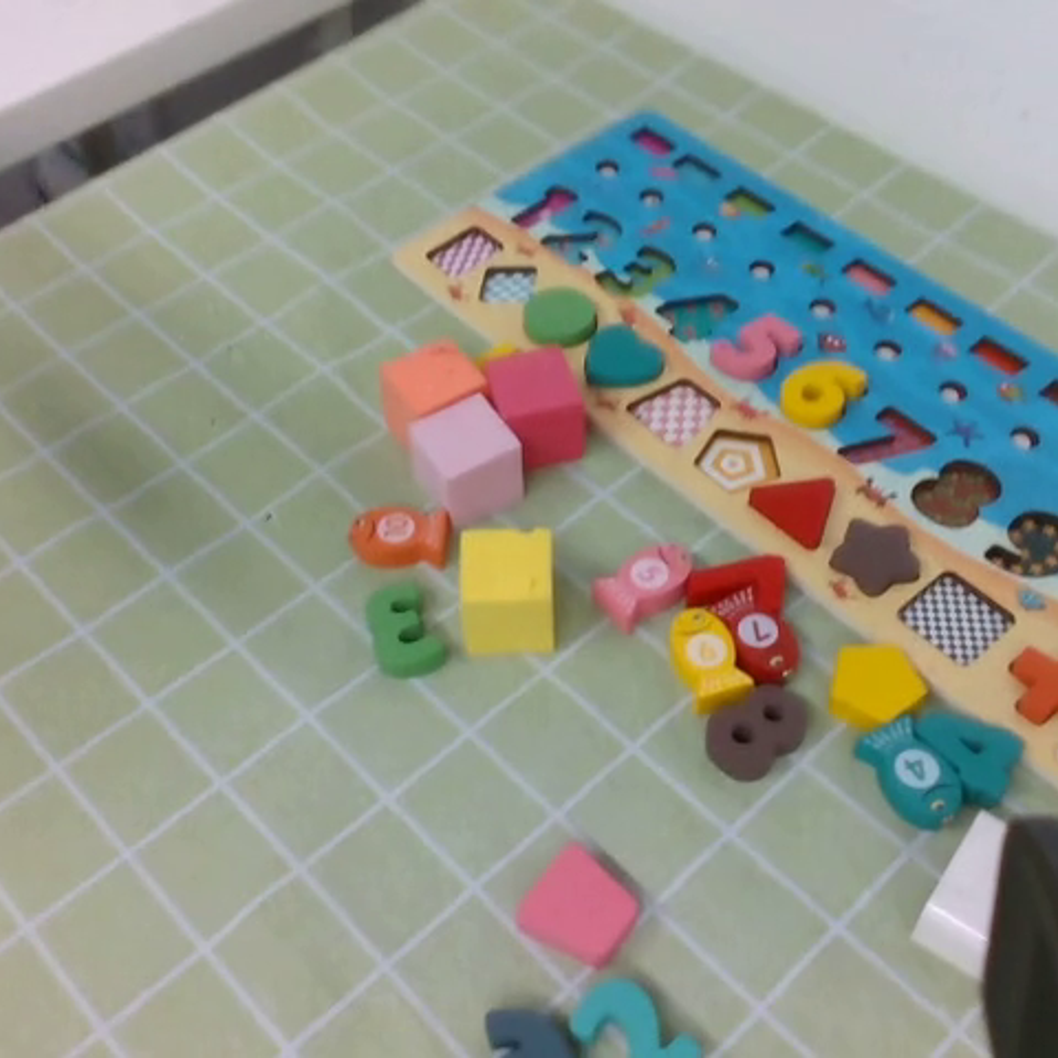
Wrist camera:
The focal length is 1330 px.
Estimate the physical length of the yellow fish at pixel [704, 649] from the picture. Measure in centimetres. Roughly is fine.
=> 4 cm
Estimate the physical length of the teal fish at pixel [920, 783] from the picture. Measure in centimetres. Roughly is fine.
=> 4 cm
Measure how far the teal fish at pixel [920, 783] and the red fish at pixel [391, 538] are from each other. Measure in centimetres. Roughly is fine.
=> 22 cm
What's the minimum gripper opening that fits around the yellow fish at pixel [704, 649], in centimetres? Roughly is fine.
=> 2 cm
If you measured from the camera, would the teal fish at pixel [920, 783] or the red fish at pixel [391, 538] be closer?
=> the teal fish
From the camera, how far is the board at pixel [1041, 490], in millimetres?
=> 565 mm
